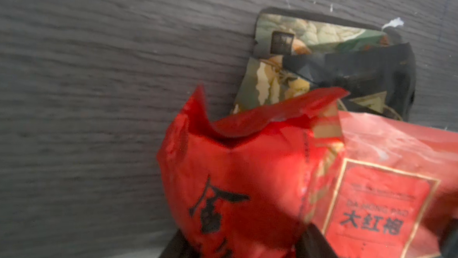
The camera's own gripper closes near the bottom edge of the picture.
Does reaching the red label mean moving the hand left or right? Answer: Right
Distance of the red label from the lens? No need to be exact. Answer: 10 cm
